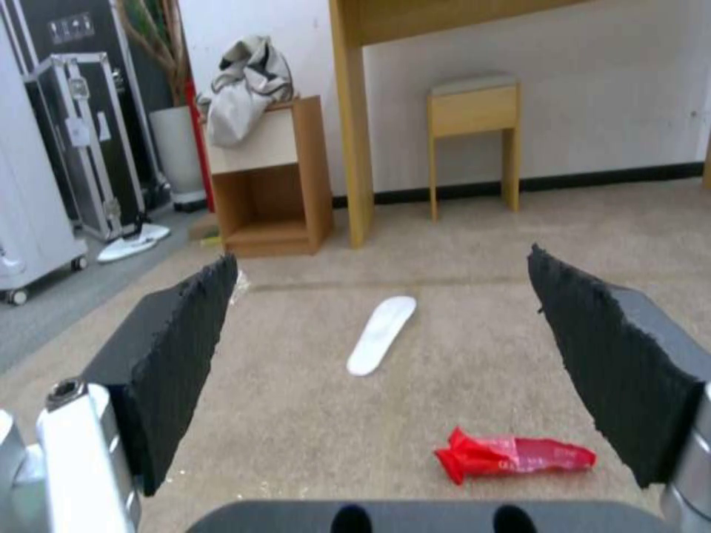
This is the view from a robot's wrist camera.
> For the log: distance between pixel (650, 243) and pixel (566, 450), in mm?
817 millimetres
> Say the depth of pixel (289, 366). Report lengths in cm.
86.7 centimetres
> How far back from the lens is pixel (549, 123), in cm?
154.9 centimetres
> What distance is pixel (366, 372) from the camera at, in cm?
79.9 centimetres
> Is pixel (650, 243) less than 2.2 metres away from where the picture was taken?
yep
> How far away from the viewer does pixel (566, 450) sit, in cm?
53.7 centimetres
